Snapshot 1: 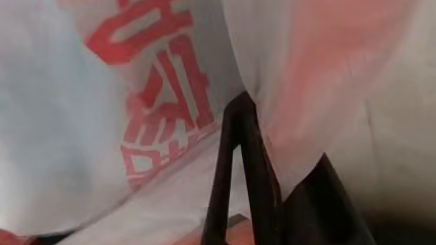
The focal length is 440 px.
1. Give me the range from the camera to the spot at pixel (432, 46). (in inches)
16.1 inches.
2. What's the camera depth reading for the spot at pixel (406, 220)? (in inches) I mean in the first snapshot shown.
22.9 inches.
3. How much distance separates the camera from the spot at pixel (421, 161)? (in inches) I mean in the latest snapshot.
20.2 inches.
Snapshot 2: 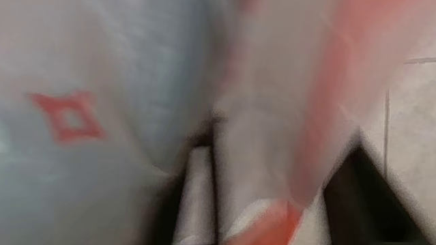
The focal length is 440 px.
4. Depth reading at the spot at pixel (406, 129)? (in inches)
15.0 inches.
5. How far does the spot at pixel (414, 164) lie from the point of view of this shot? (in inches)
15.6 inches.
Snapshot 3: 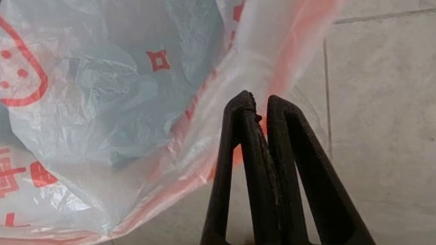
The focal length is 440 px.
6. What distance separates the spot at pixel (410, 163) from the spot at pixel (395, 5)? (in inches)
7.3 inches.
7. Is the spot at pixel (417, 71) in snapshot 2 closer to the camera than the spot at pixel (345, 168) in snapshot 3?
Yes.
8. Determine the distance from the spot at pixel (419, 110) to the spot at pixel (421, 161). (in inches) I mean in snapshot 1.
3.2 inches.
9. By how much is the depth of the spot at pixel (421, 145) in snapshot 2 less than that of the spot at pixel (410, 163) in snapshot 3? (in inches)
3.9 inches.
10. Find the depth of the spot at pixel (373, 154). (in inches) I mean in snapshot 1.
20.3 inches.
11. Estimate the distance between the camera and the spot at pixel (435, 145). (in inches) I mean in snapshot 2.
15.1 inches.
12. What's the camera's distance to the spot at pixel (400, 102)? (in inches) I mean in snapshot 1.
18.1 inches.
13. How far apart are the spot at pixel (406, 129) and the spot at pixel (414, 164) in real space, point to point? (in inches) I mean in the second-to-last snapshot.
1.5 inches.
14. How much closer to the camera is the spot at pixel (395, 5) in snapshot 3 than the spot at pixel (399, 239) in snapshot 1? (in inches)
6.1 inches.
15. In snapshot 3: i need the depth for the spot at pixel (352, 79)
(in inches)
17.4 inches.
